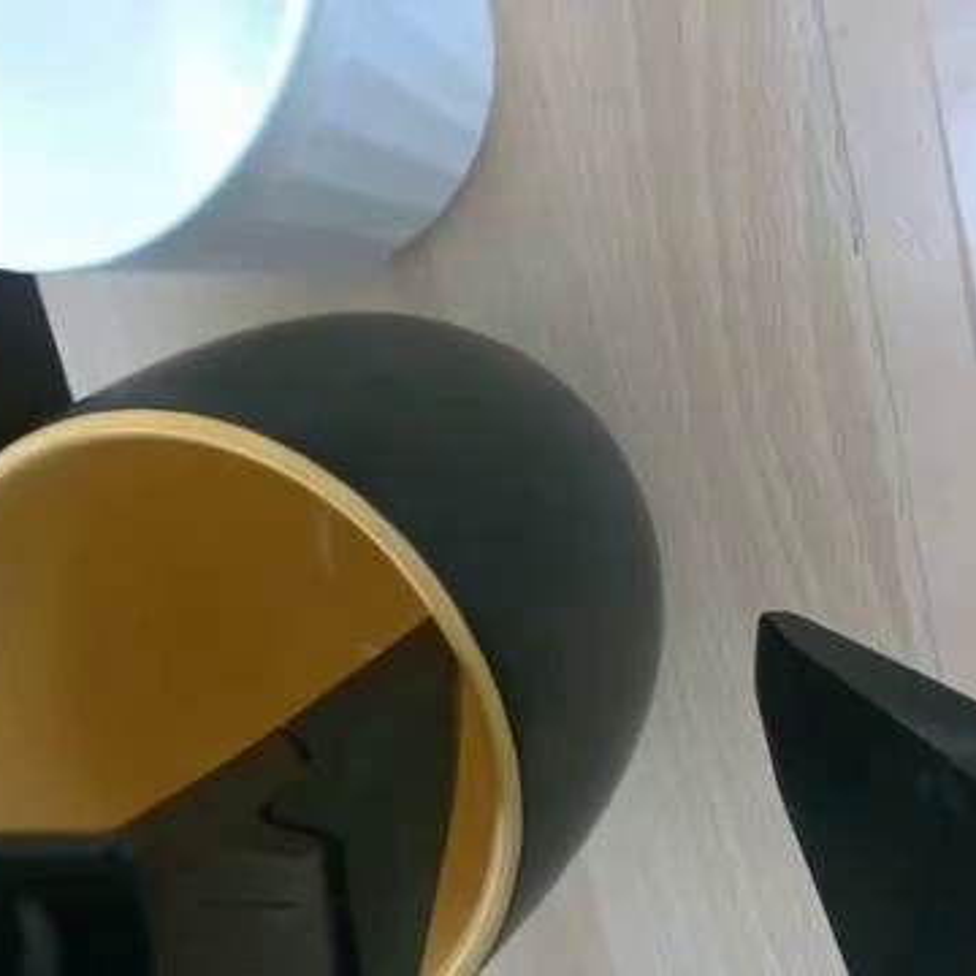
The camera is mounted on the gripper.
Measured from the camera, the white mug is 5 inches away.
Measured sideways from the fingers, the position of the white mug is 3 inches left.
